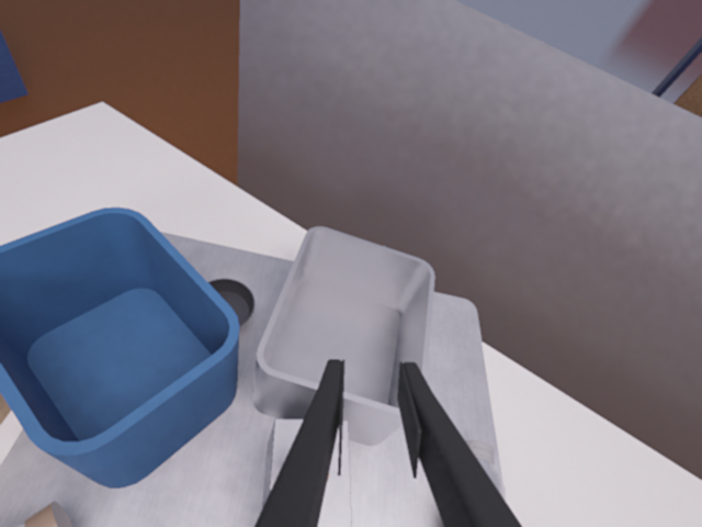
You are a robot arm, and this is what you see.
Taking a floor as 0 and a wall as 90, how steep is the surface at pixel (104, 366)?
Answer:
About 0 degrees.
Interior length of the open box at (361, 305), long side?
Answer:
About 13.9 centimetres.
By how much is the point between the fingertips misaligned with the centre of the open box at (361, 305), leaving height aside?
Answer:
About 11.2 centimetres.
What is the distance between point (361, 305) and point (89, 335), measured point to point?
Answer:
About 24.6 centimetres.
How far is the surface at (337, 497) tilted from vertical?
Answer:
About 90 degrees.
